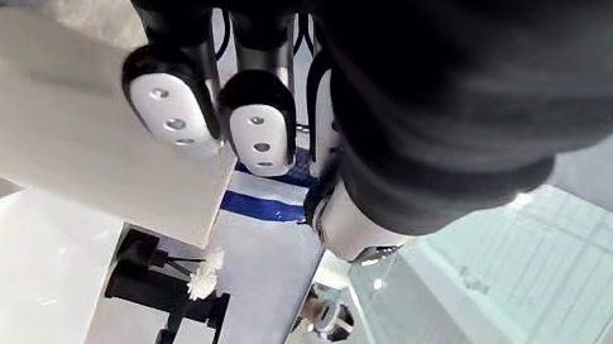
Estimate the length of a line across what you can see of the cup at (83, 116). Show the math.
Physical span ≈ 6.7 cm
Opposite edges: (56, 194), (110, 44)
Span in pixels = √((110 - 56)² + (194 - 44)²) = 159 px
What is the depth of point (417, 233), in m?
0.110
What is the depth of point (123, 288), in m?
0.545
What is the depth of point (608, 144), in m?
0.675
